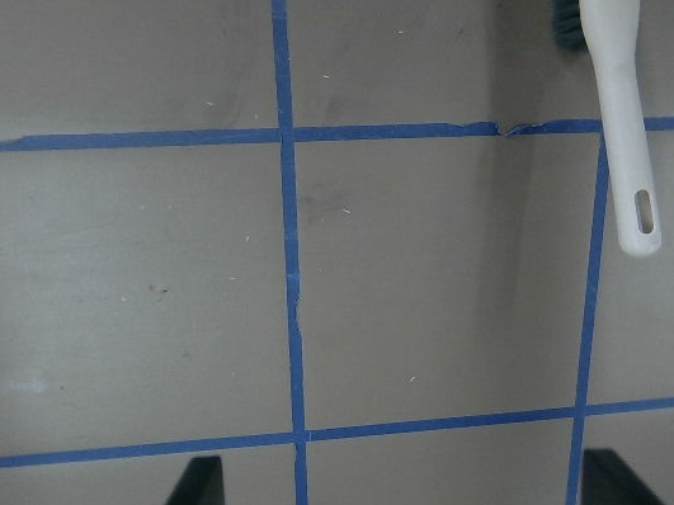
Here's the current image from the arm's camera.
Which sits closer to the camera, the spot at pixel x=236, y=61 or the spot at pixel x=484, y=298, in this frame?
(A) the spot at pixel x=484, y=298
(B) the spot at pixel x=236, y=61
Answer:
B
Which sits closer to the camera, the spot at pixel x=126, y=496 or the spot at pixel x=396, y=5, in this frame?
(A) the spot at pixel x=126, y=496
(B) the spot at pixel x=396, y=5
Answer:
B
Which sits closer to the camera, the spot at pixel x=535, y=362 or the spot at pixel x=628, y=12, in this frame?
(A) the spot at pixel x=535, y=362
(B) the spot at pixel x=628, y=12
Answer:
B
